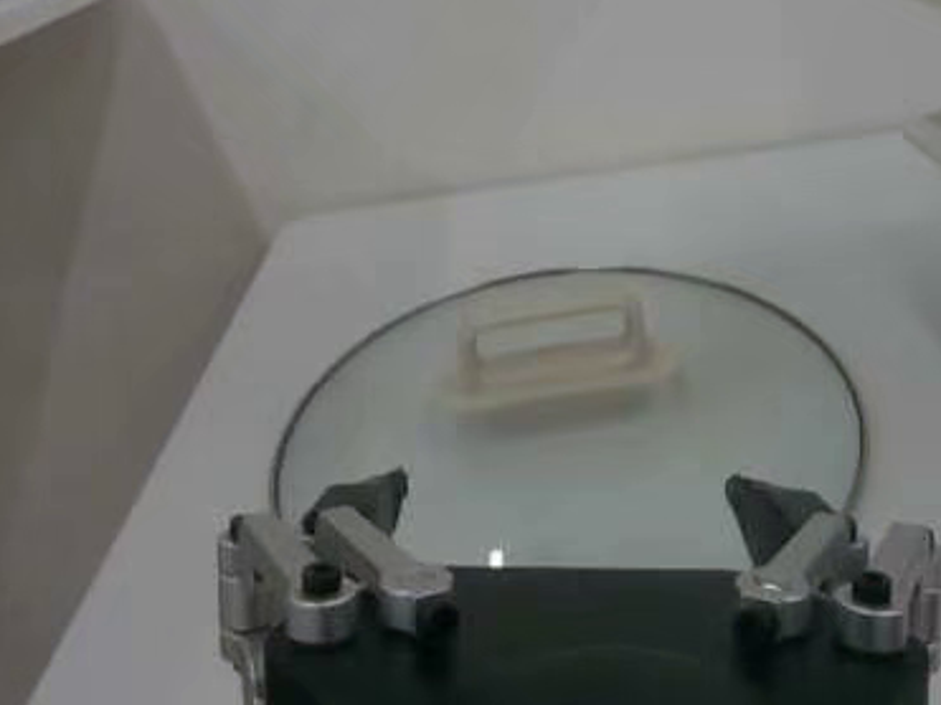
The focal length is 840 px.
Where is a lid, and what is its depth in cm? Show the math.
Position in the image: (569, 396)
Opposite edges: (292, 418), (861, 418)
Span in pixels = 861 − 292 = 569 px
Physical span ≈ 28.0 cm
Distance from the camera = focal length × physical span / span in pixels = 840 × 28.0 / 569 = 41.3 cm
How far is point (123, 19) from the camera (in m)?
0.60
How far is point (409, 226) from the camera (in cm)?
62.2
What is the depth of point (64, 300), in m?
0.71
